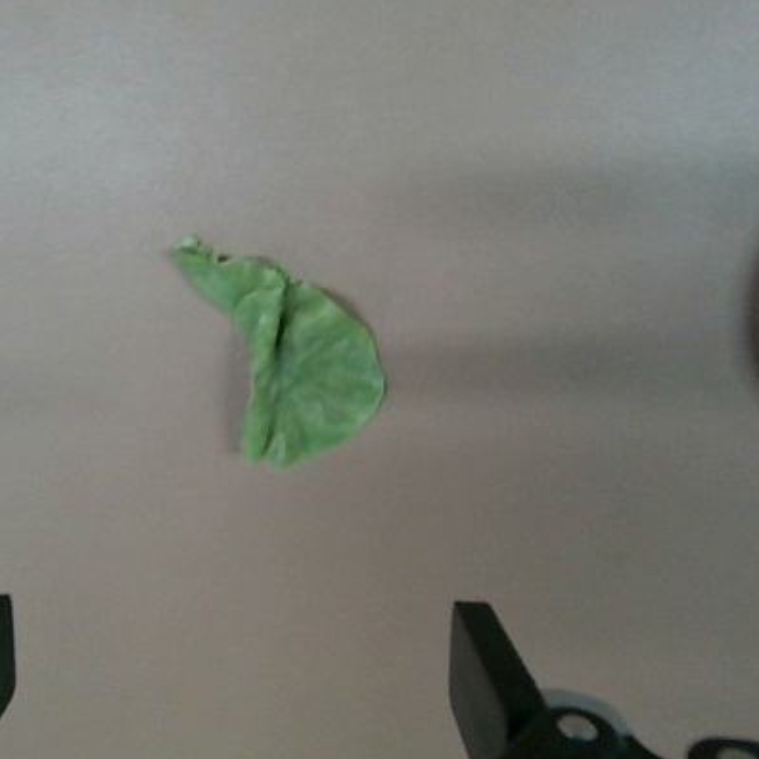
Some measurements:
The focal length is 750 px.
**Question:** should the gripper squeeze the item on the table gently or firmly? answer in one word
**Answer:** gently

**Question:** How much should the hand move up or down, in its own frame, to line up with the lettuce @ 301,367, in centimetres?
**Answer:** up by 3.3

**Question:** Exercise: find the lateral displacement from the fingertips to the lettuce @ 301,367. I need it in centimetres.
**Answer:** right by 2.2

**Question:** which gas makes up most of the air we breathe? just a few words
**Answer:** nitrogen gas

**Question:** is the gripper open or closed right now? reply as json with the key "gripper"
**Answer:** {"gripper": "open"}

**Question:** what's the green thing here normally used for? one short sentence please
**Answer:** it looks like a leaf of lettuce or similar greens, which is normally eaten in salads or sandwiches.

